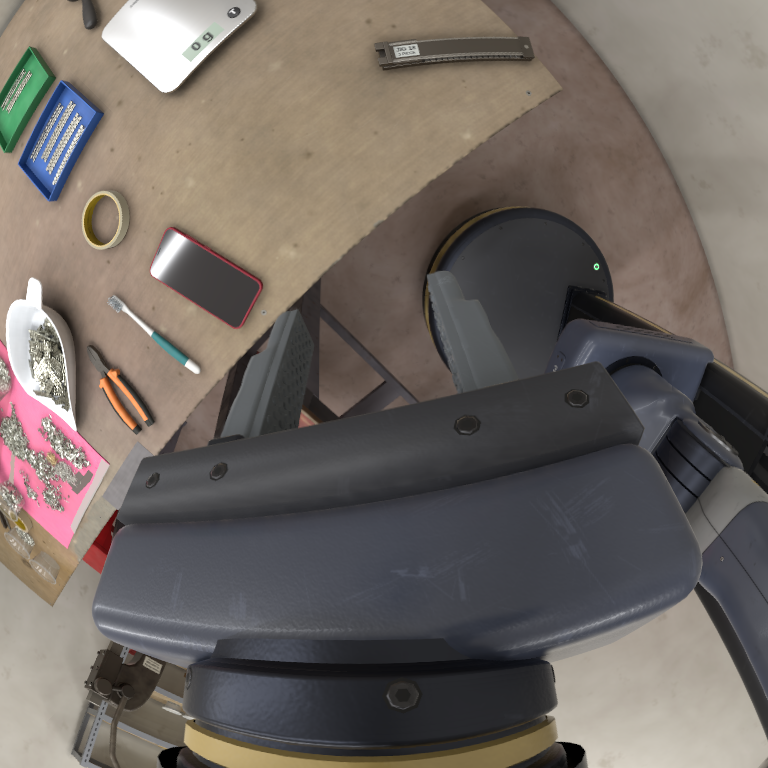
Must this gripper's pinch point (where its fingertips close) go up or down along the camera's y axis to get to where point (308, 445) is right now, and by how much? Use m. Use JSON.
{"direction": "down", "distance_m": 0.043}

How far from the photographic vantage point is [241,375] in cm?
94.8

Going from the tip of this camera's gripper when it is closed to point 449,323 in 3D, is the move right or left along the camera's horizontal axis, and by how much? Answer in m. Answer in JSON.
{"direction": "right", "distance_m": 0.027}

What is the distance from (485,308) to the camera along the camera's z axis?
95.6 cm

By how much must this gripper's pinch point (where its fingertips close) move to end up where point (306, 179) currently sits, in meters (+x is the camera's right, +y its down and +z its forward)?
(-0.086, -0.214, 0.234)

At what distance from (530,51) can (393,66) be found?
0.17 meters

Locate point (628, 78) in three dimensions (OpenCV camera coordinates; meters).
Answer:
(0.851, -1.063, 0.753)

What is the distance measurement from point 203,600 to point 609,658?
2.57 metres

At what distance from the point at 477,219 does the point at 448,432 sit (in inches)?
39.77

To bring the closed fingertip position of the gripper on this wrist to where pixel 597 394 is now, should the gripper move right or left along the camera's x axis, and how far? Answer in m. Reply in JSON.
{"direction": "right", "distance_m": 0.046}

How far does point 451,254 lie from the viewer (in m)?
0.90

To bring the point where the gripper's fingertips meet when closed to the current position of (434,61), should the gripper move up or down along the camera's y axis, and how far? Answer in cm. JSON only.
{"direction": "up", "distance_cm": 34.8}

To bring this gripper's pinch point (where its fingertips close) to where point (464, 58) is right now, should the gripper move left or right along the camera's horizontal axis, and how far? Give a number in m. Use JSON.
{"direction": "right", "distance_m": 0.102}

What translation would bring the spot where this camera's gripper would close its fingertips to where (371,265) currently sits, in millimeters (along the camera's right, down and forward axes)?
(-34, -355, 999)

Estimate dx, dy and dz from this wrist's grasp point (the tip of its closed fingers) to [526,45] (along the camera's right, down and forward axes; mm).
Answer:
(181, -382, 135)

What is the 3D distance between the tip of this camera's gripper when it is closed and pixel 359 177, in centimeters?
31.8

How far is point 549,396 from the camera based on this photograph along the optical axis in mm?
62

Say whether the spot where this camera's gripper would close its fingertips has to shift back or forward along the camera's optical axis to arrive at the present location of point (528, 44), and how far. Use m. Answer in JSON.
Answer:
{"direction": "forward", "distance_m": 0.134}

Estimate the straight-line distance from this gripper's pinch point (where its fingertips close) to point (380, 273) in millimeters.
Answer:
1064

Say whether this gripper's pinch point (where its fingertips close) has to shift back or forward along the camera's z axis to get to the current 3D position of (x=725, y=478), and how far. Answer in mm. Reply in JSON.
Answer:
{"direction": "forward", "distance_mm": 81}
